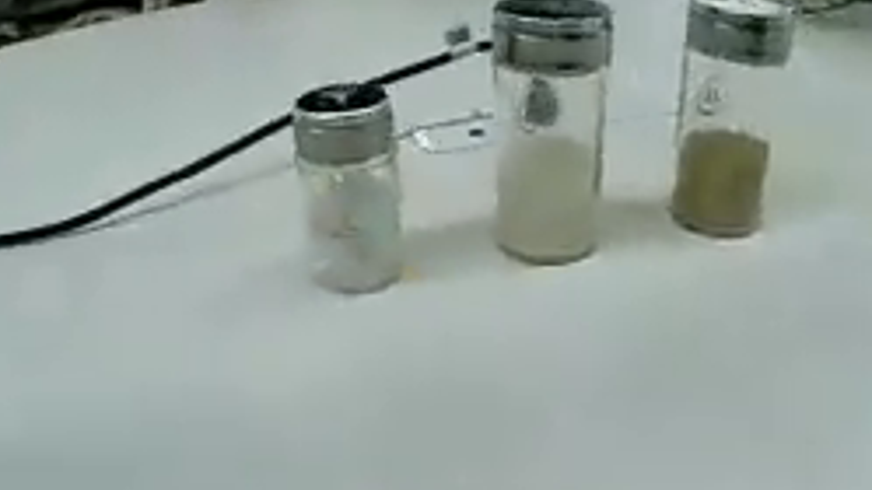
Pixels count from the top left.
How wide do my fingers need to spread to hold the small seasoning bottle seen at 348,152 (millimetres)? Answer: roughly 40 millimetres
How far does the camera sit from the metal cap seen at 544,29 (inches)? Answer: roughly 11.8 inches
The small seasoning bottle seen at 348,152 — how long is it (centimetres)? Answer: roughly 9.6 centimetres
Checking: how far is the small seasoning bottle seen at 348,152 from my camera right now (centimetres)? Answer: roughly 30.7 centimetres
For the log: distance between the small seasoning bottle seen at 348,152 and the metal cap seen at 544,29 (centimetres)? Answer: roughly 9.8 centimetres
